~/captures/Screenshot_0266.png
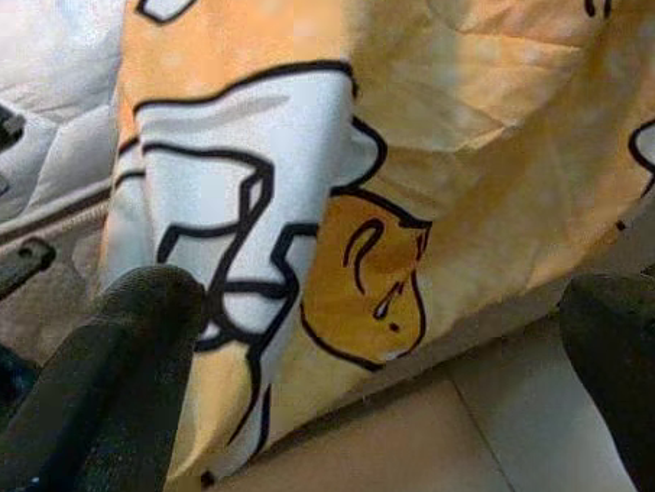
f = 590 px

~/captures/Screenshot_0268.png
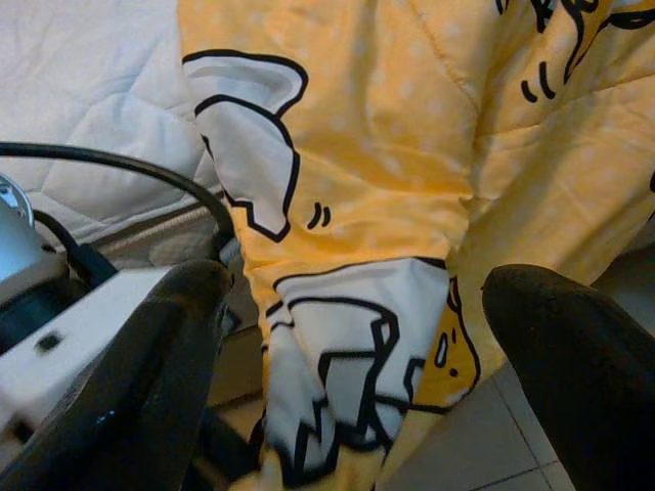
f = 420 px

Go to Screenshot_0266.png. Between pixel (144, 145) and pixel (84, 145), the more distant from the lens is pixel (84, 145).
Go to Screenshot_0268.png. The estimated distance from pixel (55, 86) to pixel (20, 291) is 32 cm.
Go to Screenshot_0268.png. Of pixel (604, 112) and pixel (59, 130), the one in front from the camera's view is pixel (604, 112).
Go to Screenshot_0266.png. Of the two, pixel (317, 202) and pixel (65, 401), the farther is pixel (317, 202).
